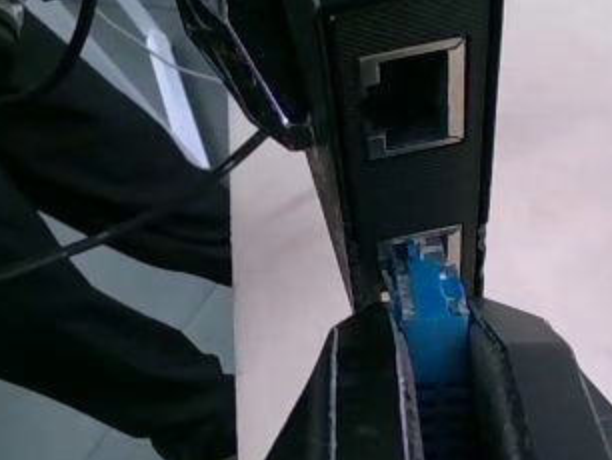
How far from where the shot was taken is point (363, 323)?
0.275ft

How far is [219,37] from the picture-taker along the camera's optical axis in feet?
0.323

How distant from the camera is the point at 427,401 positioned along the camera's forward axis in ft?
0.264

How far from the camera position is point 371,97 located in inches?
3.10

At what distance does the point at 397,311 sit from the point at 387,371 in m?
0.014

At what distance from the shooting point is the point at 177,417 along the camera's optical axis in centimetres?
91.1

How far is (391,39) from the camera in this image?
7.4 cm

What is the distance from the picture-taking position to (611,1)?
0.296m

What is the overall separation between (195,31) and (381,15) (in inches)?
1.63

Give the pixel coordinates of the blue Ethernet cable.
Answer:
[433, 309]

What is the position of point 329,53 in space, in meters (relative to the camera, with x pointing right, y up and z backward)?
(0.002, 0.016, -0.074)

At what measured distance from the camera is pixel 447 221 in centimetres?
9.1

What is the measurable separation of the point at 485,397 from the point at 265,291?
22.3cm

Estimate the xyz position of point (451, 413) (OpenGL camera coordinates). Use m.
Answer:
(0.015, -0.019, -0.079)
